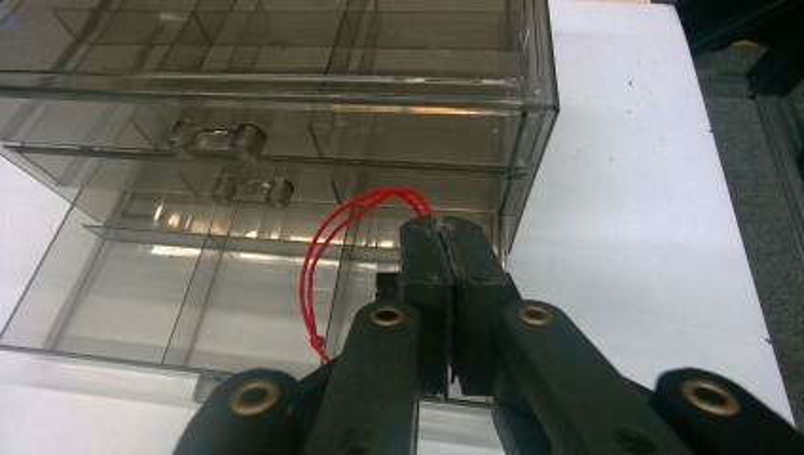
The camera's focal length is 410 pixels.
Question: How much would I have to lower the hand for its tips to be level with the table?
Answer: The drop is 95 mm.

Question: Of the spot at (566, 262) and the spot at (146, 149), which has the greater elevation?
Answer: It's the spot at (146, 149).

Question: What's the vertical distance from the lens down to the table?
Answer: It's 196 mm up.

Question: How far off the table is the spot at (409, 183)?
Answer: Its height is 59 mm.

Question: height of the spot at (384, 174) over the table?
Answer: Its height is 65 mm.

